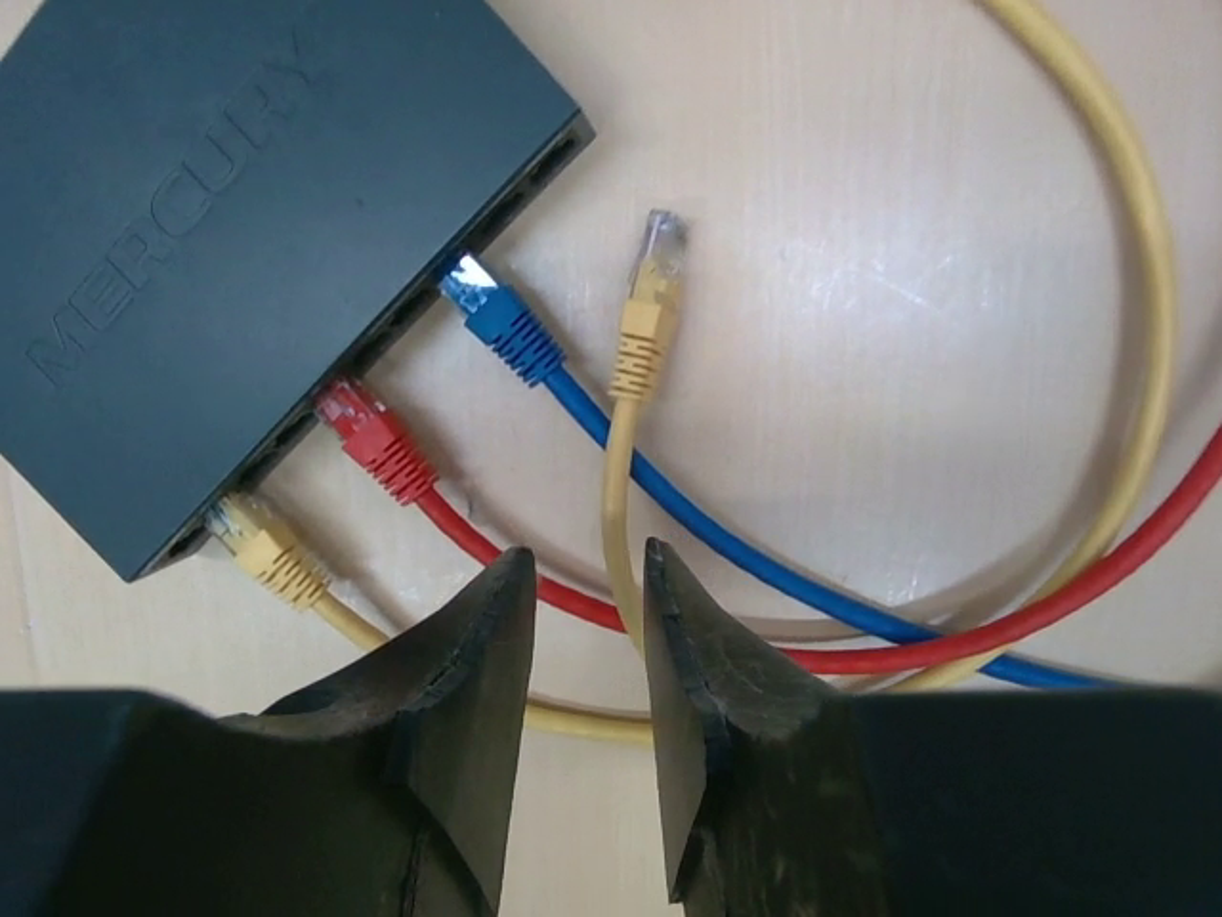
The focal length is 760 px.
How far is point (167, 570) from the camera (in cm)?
21.2
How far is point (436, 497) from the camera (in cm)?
18.9
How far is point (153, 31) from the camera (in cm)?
16.1
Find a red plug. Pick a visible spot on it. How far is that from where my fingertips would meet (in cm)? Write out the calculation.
Where the fingertips would meet: pixel (588, 562), depth ~ 14.9 cm
Red plug: pixel (379, 444), depth ~ 18.3 cm
Ahead = object depth - fingertip depth = 18.3 - 14.9 = 3.4 cm
Right of the fingertips ~ -5.2 cm
Down from the fingertips ~ -2.4 cm
Straight-line distance = sqrt(ahead**2 + right**2 + down**2) = sqrt(3.4**2 + (-5.2)**2 + (-2.4)**2) = 6.7 cm
